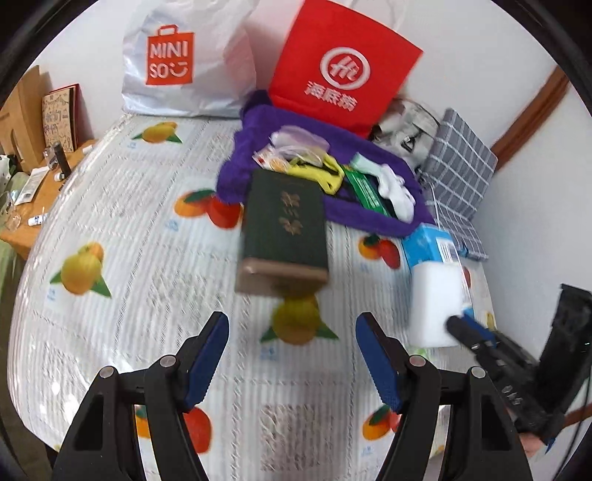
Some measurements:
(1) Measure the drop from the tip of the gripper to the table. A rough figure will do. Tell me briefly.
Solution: The tips are 10 cm up.
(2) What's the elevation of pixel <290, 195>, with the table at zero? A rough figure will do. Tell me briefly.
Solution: It's 6 cm up.
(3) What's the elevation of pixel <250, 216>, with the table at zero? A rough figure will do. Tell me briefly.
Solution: Its height is 6 cm.
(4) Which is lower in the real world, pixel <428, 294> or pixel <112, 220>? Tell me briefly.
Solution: It's pixel <112, 220>.
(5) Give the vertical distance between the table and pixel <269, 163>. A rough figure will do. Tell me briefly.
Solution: It's 2 cm up.
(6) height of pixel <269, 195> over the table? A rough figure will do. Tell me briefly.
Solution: It's 6 cm up.
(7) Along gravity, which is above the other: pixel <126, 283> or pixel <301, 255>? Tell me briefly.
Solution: It's pixel <301, 255>.
